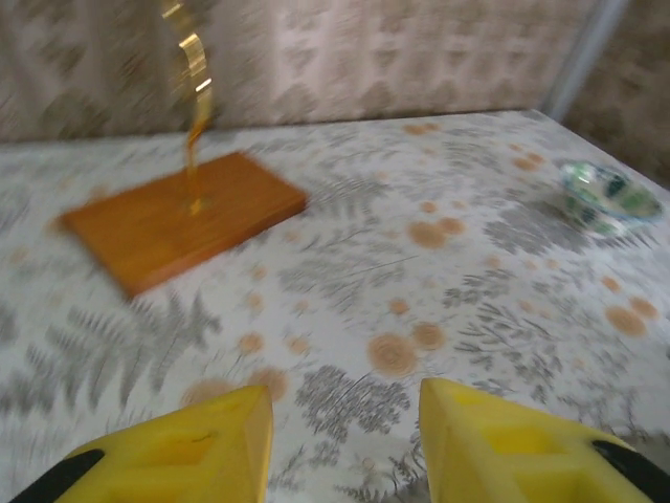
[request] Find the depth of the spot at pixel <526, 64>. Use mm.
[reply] The spot at pixel <526, 64> sits about 757 millimetres away.
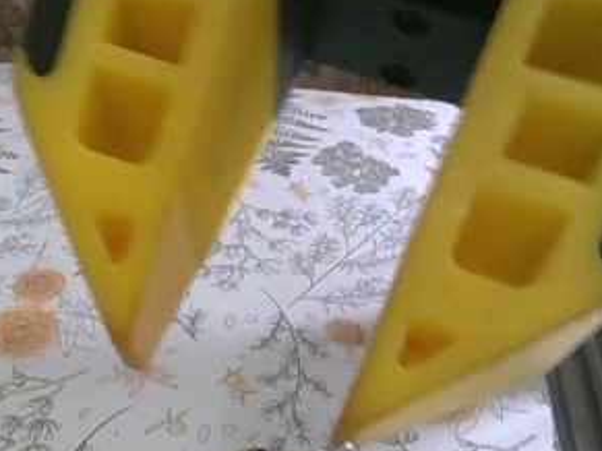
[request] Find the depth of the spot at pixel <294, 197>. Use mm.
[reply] The spot at pixel <294, 197> sits about 519 millimetres away.
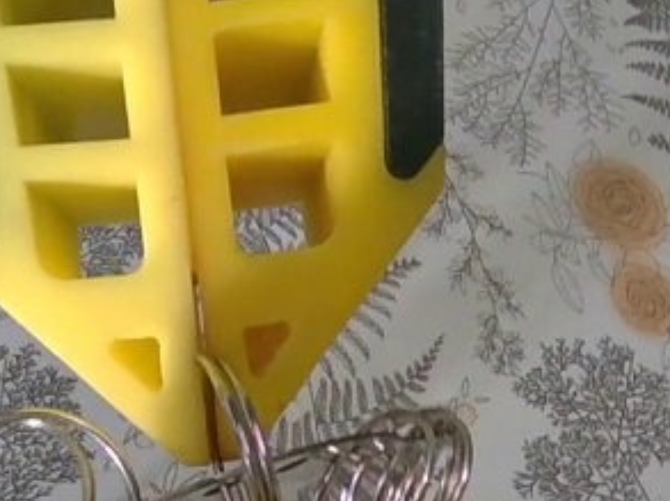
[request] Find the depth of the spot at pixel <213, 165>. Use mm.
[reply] The spot at pixel <213, 165> sits about 83 millimetres away.
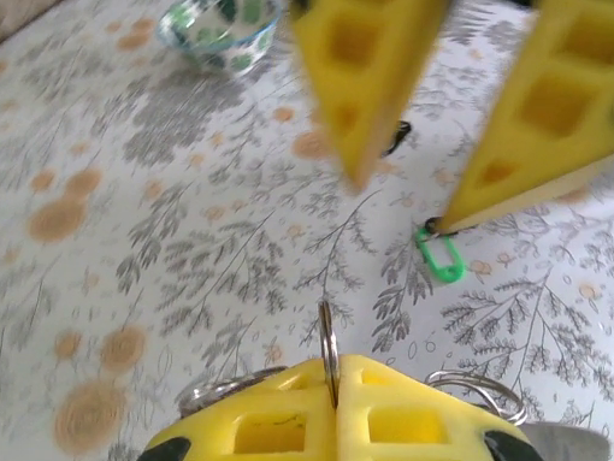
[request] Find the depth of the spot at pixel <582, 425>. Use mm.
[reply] The spot at pixel <582, 425> sits about 246 millimetres away.
